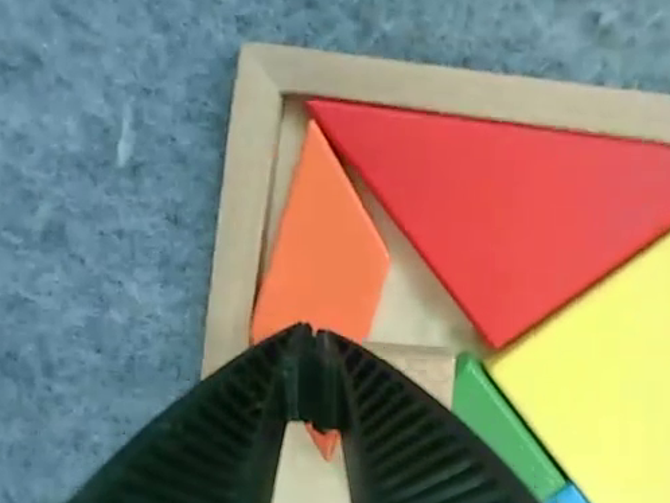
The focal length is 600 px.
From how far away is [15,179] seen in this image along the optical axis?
143 millimetres

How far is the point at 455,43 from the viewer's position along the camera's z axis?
13.5cm

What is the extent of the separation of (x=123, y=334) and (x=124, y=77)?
60 mm

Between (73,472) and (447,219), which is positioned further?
(73,472)

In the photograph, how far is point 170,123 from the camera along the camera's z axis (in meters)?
0.140

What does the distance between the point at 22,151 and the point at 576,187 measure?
0.125m

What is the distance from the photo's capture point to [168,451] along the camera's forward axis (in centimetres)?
9.0

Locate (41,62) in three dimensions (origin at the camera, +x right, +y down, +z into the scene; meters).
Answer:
(-0.067, -0.043, 0.141)

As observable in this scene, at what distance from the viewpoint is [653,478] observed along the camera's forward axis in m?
0.132

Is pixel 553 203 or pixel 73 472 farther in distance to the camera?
pixel 73 472

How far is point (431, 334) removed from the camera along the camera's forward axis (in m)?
0.138

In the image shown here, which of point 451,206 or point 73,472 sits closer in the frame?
point 451,206

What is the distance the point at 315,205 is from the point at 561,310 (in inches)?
2.28

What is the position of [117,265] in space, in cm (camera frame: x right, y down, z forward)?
(-5.1, 0.3, 14.4)

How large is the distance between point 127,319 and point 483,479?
93mm

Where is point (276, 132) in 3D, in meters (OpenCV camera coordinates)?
(-0.013, -0.026, 0.132)

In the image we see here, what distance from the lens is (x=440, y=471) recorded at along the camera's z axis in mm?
87

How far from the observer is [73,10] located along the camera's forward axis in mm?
139

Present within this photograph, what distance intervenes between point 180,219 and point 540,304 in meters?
0.083

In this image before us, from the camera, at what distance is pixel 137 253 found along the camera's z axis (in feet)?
0.471

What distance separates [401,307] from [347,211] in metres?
0.025
